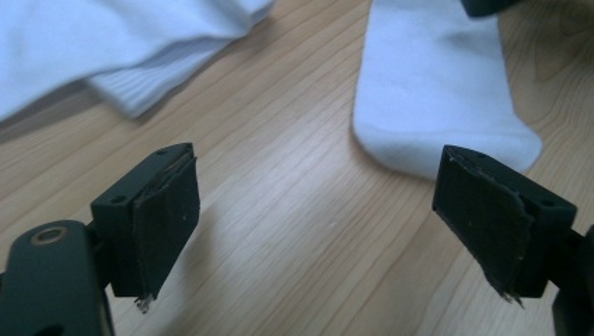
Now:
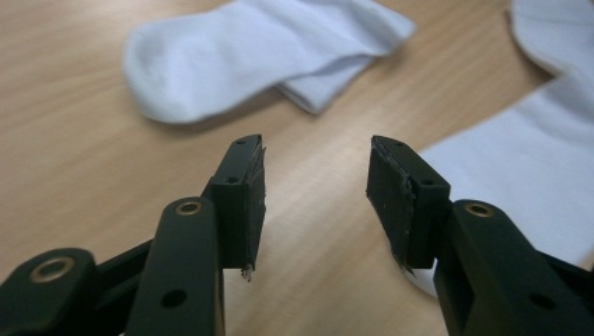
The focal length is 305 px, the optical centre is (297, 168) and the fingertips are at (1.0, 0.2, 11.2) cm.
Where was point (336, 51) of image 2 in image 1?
[169, 34]
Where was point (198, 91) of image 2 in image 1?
out of view
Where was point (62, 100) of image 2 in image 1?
out of view
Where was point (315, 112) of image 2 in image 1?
[135, 116]
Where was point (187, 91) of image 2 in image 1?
out of view
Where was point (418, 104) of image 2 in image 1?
[284, 95]
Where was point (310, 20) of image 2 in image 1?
out of view
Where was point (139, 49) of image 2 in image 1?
out of view
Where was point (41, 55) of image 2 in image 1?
out of view
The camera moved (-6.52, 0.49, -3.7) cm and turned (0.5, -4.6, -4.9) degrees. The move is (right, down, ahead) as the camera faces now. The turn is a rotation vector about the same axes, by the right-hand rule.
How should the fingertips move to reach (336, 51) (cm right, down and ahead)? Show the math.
Match in image 1: (169, 34)
Lens distortion: small
Corrected for the turn = (169, 34) rotated by (-0.5, 4.6, 4.9) degrees = (209, 32)
Disparity in x = 209 - 336 = -127 px
Pixels from centre = 209 - 297 = -88 px
Depth = (focal length * move right - pixels from centre * move ahead) / disparity = (305 * (-6.52) - (-88) * (-3.7)) / (-127) = (-1988.6 - 325.6) / (-127) = -2314.2 / (-127) = 18.2 cm
Right of the camera = (x - centre x) * depth / focal length = (336 - 297) * 18.2 / 305 = 2.3 cm
Down from the camera = (y - centre y) * depth / focal length = (51 - 168) * 18.2 / 305 = -7.0 cm
From the fingertips = (right, down, depth) - fingertips = (2.3, -7.0, 18.2) - (1.0, 0.2, 11.2) = (1.3, -7.2, 7.0) cm
Between the fingers? no
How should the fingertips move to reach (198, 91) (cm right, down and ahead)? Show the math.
Match in image 1: out of view, so can't triangulate
Estimated depth ~ 16.4 cm
Right of the camera = (x - centre x) * depth / focal length = (198 - 297) * 16.4 / 305 = -5.3 cm
Down from the camera = (y - centre y) * depth / focal length = (91 - 168) * 16.4 / 305 = -4.1 cm
From the fingertips = (right, down, depth) - fingertips = (-5.3, -4.1, 16.4) - (1.0, 0.2, 11.2) = (-6.3, -4.3, 5.2) cm
Between the fingers? no
